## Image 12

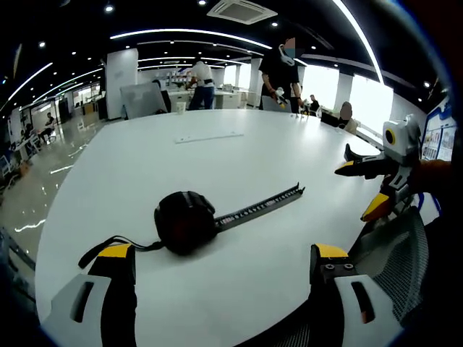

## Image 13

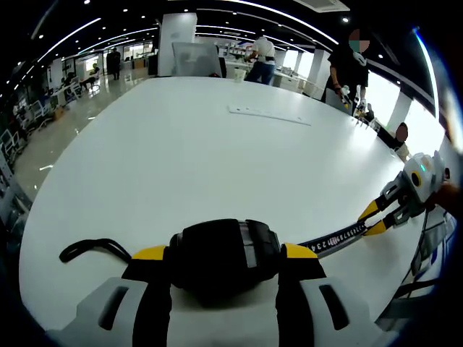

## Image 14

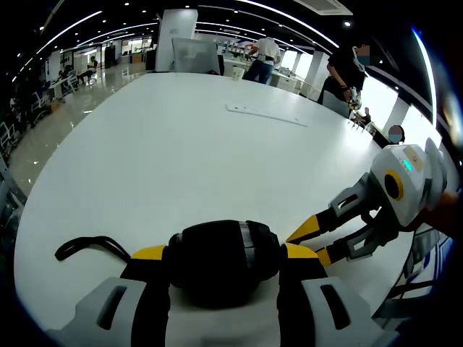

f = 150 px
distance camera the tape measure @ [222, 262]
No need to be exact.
The estimated depth of the tape measure @ [222, 262] from the camera is 8 cm.
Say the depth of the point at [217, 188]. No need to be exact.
The camera depth at the point at [217, 188] is 22 cm.
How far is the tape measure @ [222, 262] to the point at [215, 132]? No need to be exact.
The distance from the tape measure @ [222, 262] to the point at [215, 132] is 29 cm.
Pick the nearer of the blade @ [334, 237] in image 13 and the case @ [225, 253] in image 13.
Between the blade @ [334, 237] in image 13 and the case @ [225, 253] in image 13, the one that comes first in depth is the case.
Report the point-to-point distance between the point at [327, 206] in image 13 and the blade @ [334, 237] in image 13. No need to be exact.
The distance of the point at [327, 206] in image 13 from the blade @ [334, 237] in image 13 is about 7 cm.
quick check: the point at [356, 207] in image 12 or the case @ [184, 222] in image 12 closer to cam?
Looking at the point at [356, 207] in image 12 and the case @ [184, 222] in image 12, what sits nearer the lens is the case @ [184, 222] in image 12.
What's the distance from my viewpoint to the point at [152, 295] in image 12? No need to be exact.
The range from the camera to the point at [152, 295] in image 12 is 15 cm.
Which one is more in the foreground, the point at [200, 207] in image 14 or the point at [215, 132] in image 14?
Of the point at [200, 207] in image 14 and the point at [215, 132] in image 14, nearest the camera position is the point at [200, 207] in image 14.
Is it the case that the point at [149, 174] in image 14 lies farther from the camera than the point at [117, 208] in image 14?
yes
